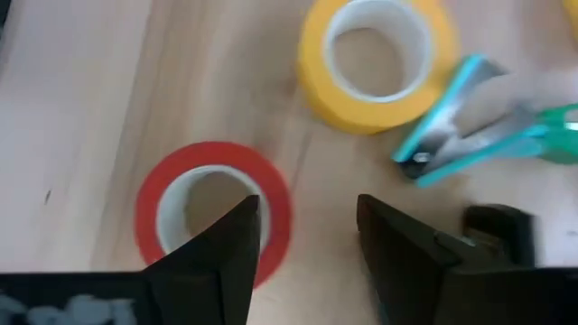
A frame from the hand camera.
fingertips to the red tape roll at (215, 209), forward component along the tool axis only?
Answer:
Approximately 0.017m.
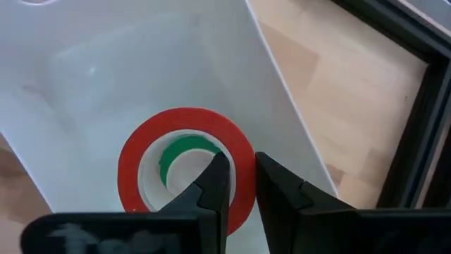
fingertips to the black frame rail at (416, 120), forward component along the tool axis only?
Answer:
Approximately 0.126m.
